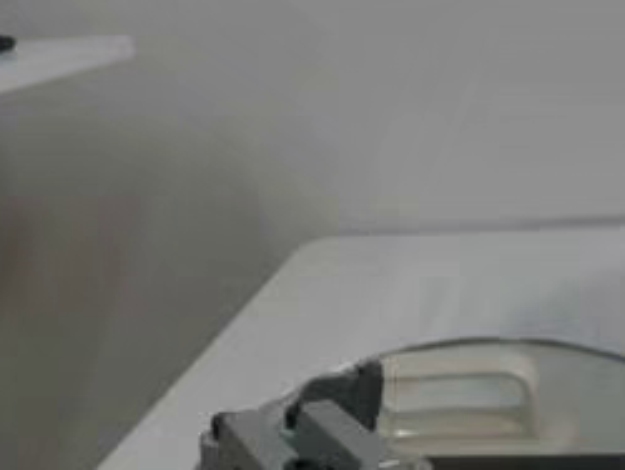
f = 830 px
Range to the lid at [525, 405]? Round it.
15 inches.

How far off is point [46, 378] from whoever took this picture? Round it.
39 inches.

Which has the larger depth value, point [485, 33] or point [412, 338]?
Point [485, 33].

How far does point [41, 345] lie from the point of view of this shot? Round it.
38 inches.

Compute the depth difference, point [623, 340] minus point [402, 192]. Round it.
-10 inches.

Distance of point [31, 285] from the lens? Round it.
37 inches.

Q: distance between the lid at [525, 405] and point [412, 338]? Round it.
8 inches.

